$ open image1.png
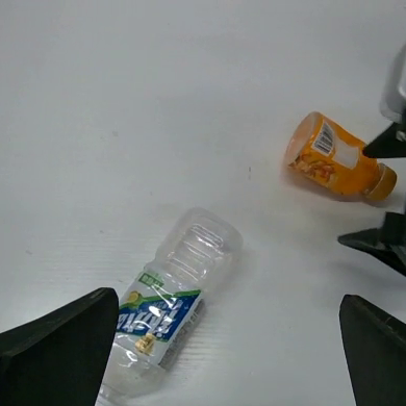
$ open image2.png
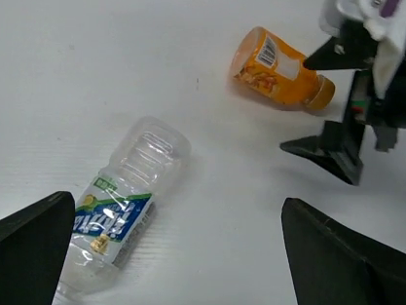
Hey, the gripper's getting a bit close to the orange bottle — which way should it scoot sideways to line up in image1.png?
right
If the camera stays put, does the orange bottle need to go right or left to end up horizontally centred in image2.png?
left
